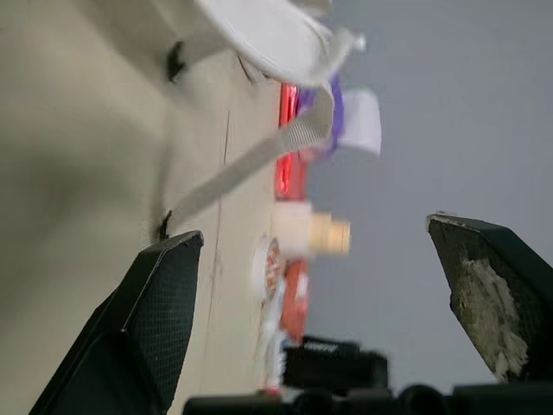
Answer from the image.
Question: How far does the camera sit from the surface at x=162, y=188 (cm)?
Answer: 20.4 cm

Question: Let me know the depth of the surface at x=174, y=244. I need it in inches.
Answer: 3.4 in

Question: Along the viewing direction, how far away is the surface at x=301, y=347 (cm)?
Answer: 52.1 cm

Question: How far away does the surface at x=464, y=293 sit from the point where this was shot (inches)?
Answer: 3.2 in

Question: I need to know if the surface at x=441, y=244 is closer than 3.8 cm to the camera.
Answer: no

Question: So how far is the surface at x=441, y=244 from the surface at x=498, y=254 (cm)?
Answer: 2.7 cm

